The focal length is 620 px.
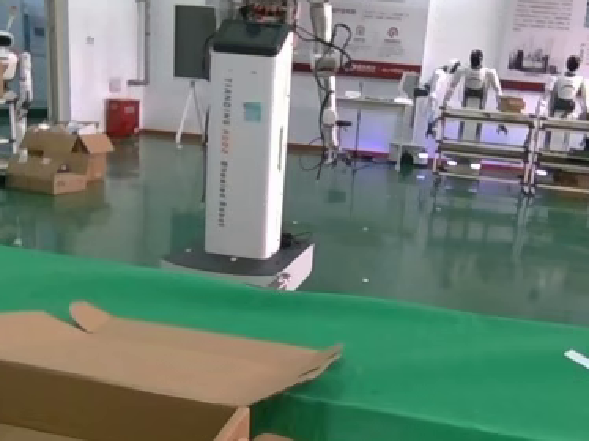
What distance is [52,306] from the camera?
2.426 feet

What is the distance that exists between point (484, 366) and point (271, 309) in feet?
0.893

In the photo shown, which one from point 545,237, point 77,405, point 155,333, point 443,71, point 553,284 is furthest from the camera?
point 443,71

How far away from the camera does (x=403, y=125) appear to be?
638.8cm

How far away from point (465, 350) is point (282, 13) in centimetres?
217.6

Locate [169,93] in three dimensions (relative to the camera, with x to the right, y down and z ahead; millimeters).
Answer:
(-1374, -1400, 7116)

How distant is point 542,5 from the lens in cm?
601.6

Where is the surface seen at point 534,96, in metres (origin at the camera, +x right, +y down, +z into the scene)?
(2.380, -1.226, 6.003)

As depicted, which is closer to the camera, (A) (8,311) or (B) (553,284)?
(A) (8,311)

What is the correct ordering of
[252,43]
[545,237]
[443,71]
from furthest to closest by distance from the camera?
[443,71], [545,237], [252,43]

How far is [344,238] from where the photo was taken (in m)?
4.037

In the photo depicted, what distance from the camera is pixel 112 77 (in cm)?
695.9

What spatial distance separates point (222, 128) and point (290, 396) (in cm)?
215.6

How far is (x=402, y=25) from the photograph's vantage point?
20.708 feet

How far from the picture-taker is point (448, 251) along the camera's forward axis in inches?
152.98

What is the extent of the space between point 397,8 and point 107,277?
601.9 cm

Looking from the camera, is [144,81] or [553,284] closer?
[553,284]

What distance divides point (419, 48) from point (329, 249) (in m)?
3.322

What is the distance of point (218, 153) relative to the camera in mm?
2613

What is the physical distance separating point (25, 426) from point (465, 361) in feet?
1.350

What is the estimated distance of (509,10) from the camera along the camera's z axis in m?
6.100

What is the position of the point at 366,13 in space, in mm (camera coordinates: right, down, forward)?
(738, -2094, 6355)

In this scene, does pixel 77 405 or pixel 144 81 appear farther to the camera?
pixel 144 81
